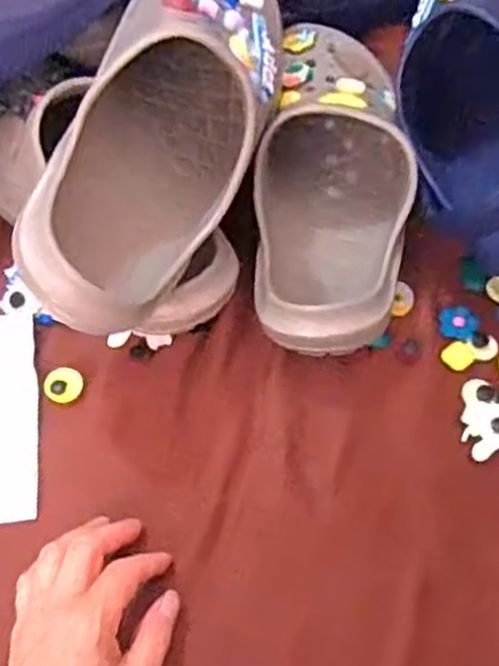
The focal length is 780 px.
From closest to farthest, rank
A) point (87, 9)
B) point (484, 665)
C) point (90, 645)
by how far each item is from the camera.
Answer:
point (90, 645)
point (484, 665)
point (87, 9)

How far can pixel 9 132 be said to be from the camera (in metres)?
0.531

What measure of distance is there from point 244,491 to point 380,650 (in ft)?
0.396

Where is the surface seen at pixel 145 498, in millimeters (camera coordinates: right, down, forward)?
(-64, 102, 470)

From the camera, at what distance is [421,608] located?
44.2 centimetres

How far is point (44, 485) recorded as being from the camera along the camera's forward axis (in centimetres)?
47.0

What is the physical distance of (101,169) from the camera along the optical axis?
485 millimetres

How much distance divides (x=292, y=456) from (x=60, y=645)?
18.9 centimetres

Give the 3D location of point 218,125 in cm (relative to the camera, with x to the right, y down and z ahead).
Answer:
(-2.1, -13.8, 53.5)

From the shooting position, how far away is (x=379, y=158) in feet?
2.019

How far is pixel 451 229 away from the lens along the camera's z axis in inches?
20.02

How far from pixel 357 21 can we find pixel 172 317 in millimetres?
326

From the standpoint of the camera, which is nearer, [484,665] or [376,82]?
[484,665]

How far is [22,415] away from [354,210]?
27.8 cm

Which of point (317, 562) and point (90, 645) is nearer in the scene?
point (90, 645)

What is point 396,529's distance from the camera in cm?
46.9

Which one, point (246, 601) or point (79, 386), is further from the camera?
point (79, 386)

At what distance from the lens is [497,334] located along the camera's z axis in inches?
21.32

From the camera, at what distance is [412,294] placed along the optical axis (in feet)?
1.811

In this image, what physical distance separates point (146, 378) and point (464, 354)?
8.35 inches

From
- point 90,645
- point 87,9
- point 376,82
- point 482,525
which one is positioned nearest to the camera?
point 90,645

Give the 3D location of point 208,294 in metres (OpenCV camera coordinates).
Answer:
(-0.026, -0.024, 0.492)

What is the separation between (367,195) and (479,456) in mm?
213
